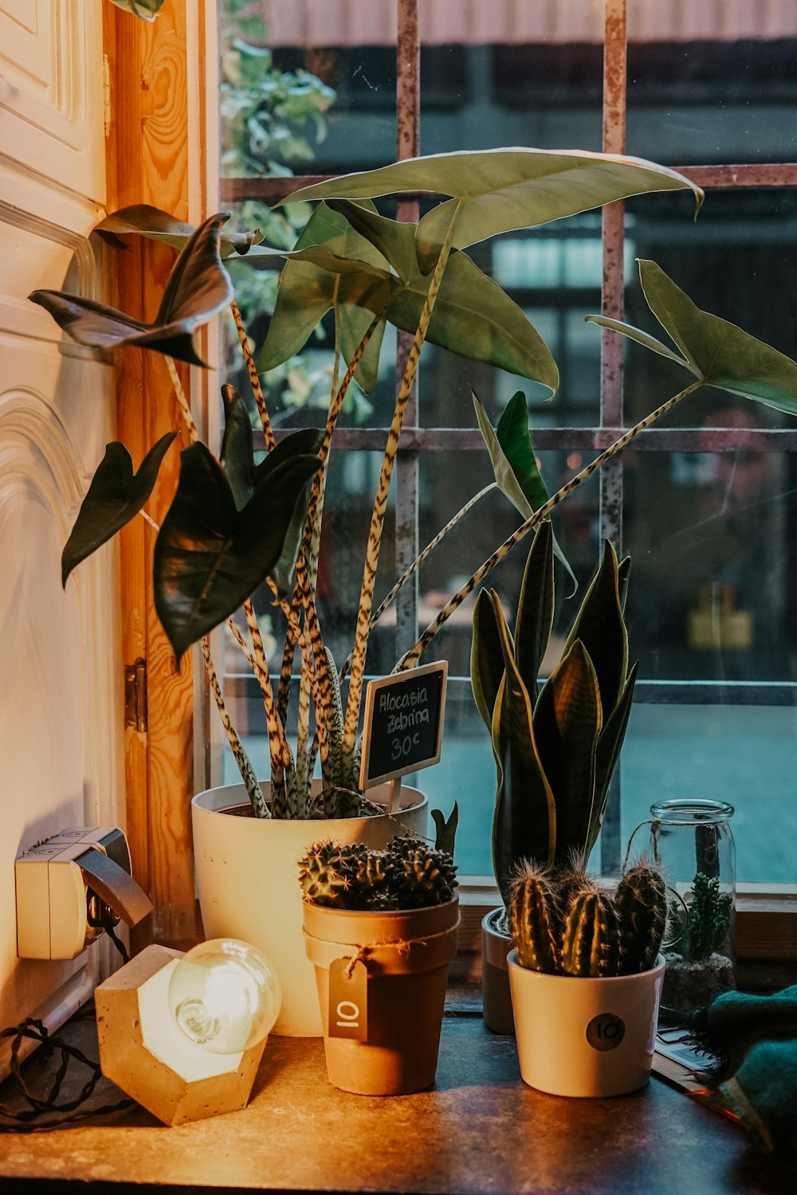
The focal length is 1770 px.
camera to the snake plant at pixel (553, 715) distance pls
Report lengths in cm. 142.1 cm
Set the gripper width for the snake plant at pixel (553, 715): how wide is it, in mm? 119 mm
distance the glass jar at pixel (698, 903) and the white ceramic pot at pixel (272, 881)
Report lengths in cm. 34.9 cm
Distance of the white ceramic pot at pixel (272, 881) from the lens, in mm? 1397 mm
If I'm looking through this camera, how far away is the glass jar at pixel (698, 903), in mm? 1449 mm
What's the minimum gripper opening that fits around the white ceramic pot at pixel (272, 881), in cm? 19.6 cm
